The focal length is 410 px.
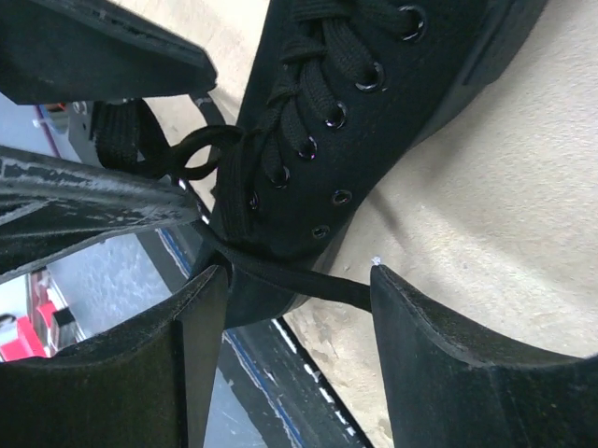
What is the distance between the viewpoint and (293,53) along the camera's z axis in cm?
13.3

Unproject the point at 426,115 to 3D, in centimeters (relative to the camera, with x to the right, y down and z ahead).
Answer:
(4.0, -3.4, 12.6)

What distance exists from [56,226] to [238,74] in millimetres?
142

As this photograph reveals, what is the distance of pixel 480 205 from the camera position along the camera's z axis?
15.5 centimetres

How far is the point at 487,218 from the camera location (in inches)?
6.12

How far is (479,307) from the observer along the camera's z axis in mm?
169

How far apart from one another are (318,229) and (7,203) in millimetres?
98

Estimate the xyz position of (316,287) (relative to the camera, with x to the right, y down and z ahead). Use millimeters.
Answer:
(7, 25, 161)

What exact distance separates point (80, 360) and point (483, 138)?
0.465 feet

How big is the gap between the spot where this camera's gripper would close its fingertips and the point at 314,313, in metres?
0.106

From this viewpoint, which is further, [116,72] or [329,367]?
[329,367]

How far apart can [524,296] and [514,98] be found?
2.93 inches

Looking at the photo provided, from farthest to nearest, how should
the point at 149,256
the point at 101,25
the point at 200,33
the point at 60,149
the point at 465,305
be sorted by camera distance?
the point at 60,149 → the point at 149,256 → the point at 200,33 → the point at 465,305 → the point at 101,25

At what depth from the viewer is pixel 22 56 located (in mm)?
118

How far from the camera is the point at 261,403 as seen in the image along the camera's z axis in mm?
321

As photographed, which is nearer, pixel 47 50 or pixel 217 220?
pixel 47 50

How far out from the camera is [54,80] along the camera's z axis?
127 mm

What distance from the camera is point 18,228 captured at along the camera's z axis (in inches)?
4.62

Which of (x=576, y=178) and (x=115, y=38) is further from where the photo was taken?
(x=576, y=178)

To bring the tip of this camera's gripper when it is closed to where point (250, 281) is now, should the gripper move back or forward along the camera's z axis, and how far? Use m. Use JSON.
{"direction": "forward", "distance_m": 0.037}

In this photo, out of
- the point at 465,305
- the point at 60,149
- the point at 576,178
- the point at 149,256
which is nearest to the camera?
the point at 576,178

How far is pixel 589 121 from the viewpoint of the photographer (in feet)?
0.406

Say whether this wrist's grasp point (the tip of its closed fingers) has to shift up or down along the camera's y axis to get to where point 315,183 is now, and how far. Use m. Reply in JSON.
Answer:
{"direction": "up", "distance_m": 0.032}

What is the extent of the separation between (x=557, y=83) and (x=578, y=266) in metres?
0.062

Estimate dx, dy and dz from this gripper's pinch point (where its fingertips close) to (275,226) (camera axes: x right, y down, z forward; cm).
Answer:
(-0.9, -1.7, 0.9)

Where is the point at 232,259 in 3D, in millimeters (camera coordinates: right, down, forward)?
(-28, 15, 169)

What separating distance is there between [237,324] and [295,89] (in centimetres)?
13.0
